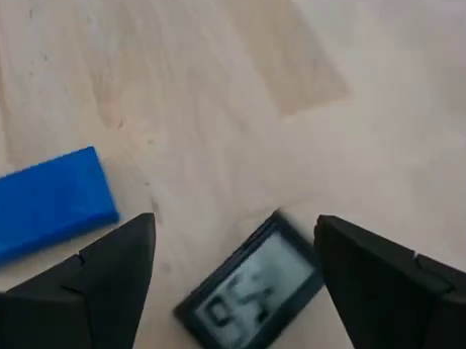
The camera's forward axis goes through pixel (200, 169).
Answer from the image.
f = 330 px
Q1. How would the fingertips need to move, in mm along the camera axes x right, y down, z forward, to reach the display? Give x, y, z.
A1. (12, 30, 23)

